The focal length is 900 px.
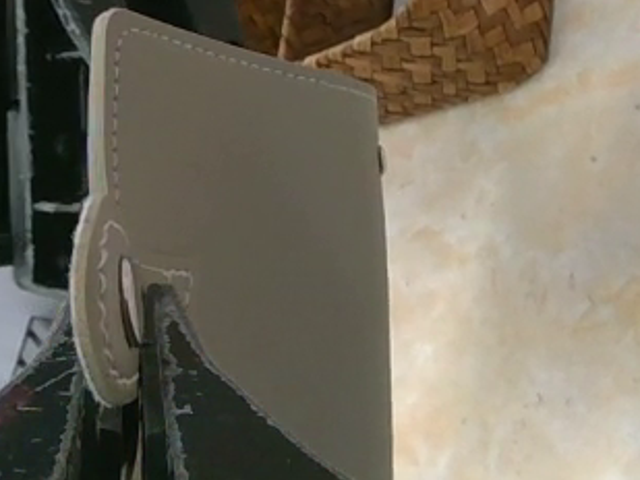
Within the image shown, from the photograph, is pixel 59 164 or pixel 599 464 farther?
pixel 599 464

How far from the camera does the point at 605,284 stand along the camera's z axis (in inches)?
14.21

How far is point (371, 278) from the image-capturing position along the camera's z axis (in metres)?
0.192

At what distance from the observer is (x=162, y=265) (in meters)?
0.150

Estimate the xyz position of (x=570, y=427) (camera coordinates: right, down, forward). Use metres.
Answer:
(0.090, 0.068, 0.359)

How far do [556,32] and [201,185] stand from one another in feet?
0.956

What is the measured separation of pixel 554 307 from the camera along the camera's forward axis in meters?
0.378

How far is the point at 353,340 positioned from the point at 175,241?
0.167 feet

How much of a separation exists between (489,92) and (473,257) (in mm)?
76

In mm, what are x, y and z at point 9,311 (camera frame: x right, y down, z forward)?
(-300, 70, 835)

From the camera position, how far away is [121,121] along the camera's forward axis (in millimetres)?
142

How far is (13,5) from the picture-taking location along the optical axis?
217 mm

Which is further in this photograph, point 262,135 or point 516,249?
point 516,249

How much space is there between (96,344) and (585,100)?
0.320 meters

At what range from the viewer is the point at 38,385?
9.4 centimetres

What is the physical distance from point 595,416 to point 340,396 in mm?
196

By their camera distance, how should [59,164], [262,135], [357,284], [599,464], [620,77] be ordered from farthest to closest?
[620,77] > [599,464] > [59,164] > [357,284] > [262,135]

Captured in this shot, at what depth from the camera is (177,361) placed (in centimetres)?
10.3

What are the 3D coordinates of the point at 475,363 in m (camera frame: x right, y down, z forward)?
(0.063, 0.051, 0.402)

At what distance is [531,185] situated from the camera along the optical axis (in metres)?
0.401

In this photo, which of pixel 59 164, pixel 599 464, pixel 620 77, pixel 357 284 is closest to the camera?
pixel 357 284

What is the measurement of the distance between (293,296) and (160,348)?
2.78 inches

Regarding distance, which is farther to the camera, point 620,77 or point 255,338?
point 620,77
